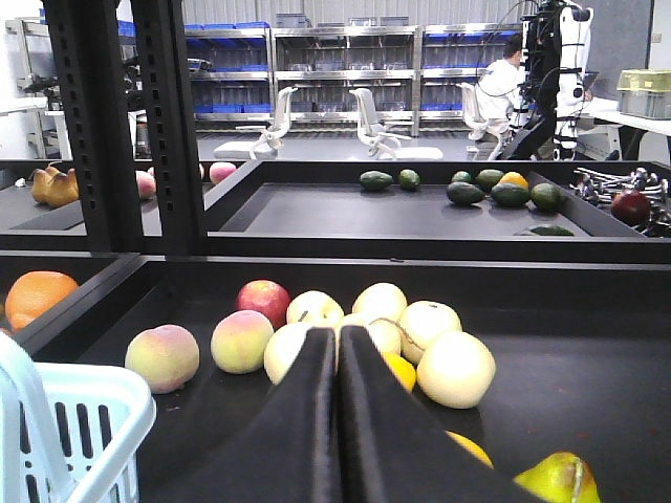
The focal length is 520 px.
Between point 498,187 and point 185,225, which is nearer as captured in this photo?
point 185,225

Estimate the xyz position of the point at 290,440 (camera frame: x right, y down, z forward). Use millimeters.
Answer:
(-6, 29, 72)

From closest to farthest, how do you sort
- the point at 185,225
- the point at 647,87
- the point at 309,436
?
the point at 309,436
the point at 185,225
the point at 647,87

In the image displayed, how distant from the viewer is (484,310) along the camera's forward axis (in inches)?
30.59

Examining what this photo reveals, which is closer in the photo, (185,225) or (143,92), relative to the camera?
(143,92)

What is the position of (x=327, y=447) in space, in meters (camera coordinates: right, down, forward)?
(-0.001, 0.030, 0.073)

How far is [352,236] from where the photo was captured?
88.9 centimetres

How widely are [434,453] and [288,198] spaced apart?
1338mm

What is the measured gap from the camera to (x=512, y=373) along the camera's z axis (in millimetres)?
622

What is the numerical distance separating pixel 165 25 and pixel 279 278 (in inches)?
15.74

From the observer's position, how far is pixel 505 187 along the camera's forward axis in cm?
130.1

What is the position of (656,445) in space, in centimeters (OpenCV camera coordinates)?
(31.3, 20.3, 50.3)

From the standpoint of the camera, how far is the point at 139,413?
32.3 centimetres

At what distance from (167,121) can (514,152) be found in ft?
6.28

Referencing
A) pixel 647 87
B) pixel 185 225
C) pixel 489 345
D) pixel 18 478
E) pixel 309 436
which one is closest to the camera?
pixel 309 436

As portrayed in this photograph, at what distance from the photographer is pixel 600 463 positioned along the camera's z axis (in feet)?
1.58

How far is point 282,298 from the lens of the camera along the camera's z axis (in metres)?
0.71

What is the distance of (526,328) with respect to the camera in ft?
2.39

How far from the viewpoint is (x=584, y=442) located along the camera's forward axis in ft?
1.67

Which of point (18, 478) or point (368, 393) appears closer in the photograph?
point (368, 393)

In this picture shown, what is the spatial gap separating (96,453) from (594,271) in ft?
2.20

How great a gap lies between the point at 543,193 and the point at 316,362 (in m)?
1.26

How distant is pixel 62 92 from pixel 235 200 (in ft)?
1.65
